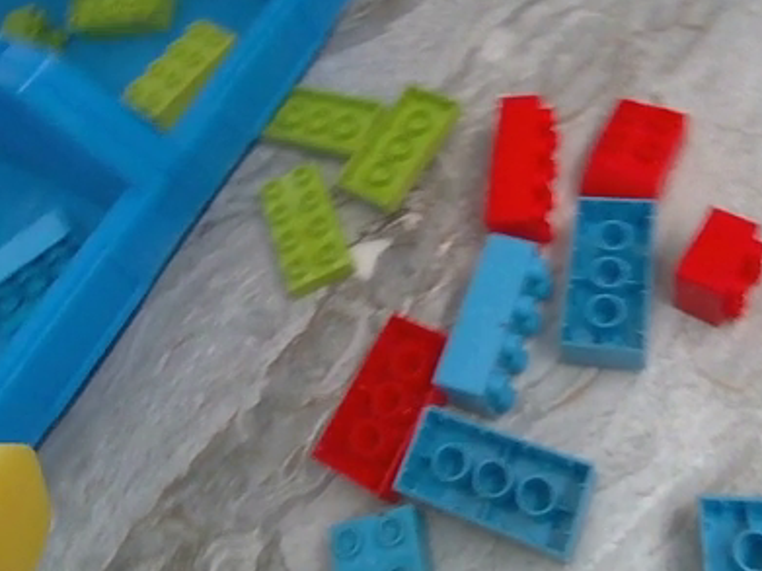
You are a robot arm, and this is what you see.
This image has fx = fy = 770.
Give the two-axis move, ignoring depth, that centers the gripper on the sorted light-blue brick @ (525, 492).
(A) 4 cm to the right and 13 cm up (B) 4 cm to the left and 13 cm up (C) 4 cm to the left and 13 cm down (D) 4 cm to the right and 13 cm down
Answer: (D) 4 cm to the right and 13 cm down
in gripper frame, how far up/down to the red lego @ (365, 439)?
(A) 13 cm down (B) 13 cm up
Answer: (A) 13 cm down
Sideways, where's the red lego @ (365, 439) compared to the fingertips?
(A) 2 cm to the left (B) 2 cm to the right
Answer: (A) 2 cm to the left
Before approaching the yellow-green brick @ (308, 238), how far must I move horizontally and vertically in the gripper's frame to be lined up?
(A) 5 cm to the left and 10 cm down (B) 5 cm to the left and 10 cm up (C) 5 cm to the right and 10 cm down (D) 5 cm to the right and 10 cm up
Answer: (A) 5 cm to the left and 10 cm down
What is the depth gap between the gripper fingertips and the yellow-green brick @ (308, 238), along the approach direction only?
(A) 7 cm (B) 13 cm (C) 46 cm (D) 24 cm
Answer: (D) 24 cm
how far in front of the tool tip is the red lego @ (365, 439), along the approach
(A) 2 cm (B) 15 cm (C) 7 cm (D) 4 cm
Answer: (B) 15 cm
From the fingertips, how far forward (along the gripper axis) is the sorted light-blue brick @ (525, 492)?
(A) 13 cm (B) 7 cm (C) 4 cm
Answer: (A) 13 cm
